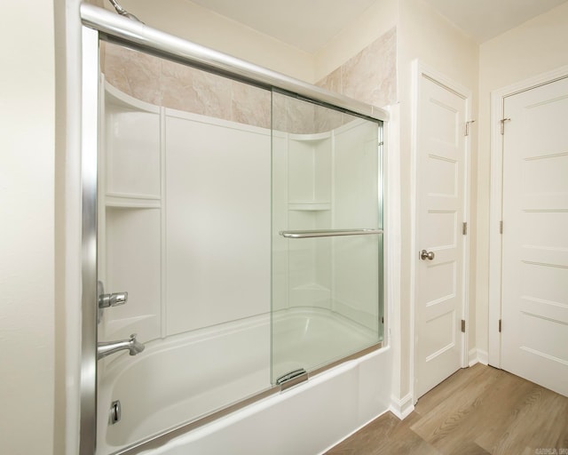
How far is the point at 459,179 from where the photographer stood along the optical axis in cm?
158

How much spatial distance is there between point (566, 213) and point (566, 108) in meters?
0.63

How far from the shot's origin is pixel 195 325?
4.67ft

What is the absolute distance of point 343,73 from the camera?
1.59 metres

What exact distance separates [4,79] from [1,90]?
0.09 feet

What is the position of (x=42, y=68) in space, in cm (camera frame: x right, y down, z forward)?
(-58, -38, 53)

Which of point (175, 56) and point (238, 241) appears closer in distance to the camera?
point (175, 56)

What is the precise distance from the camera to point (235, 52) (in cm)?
155

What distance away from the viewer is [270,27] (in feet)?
5.18

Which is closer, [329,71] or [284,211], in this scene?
[284,211]

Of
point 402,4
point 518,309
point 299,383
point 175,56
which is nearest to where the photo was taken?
point 175,56

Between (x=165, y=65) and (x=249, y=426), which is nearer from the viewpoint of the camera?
(x=249, y=426)

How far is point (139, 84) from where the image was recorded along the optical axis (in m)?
1.25

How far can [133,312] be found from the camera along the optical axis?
1236 mm

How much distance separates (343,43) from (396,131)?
85 cm

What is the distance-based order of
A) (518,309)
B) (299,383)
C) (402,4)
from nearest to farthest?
(299,383) → (402,4) → (518,309)

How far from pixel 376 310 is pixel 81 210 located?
147 cm

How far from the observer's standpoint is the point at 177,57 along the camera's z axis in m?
0.79

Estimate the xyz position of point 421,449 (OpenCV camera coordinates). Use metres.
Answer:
(0.67, 1.08, 1.08)

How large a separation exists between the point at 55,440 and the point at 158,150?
1242 millimetres

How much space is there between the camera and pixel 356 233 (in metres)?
1.27

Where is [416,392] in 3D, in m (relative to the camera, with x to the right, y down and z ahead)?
(0.82, 1.01, 1.36)

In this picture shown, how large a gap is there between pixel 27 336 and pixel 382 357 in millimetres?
1477
